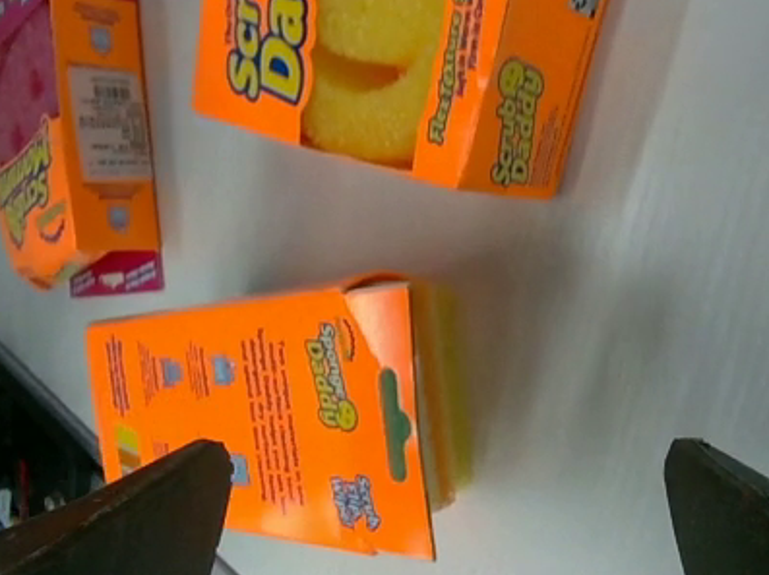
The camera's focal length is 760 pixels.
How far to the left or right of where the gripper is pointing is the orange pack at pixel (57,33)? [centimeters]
17.2 centimeters to the left
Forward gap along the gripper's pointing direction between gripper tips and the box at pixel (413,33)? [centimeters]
11.5 centimeters
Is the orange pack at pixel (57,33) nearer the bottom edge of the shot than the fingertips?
no
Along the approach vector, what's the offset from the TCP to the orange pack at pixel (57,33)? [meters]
0.236 meters
